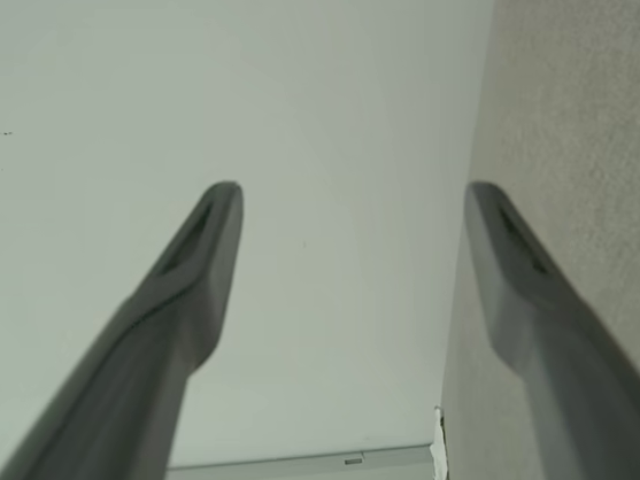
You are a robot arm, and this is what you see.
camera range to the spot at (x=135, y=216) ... 73.8 cm
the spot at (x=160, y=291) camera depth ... 8.5 cm
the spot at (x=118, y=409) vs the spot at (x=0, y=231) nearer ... The spot at (x=118, y=409)
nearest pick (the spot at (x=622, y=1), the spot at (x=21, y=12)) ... The spot at (x=622, y=1)
